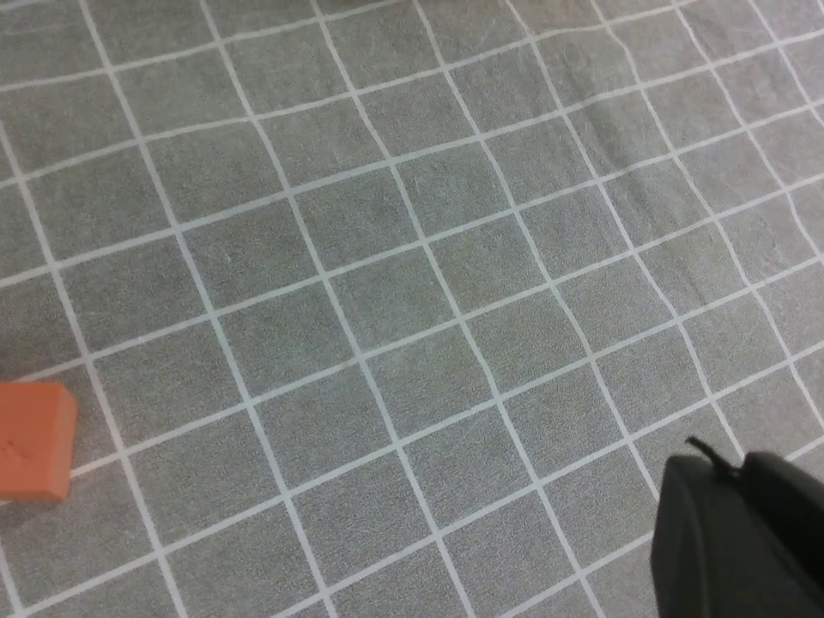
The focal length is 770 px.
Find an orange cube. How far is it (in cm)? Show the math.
Location: (4, 440)
Edge pixels: (1, 500), (4, 382)
Apparent span = sqrt((4 - 1)**2 + (500 - 382)**2) = 118 px
Actual span ~ 3.8 cm
Depth = focal length * actual span / apparent span = 770 * 3.8 / 118 = 24.8 cm
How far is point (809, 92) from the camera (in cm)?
43.0
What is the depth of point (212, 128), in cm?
33.3
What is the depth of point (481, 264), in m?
0.35
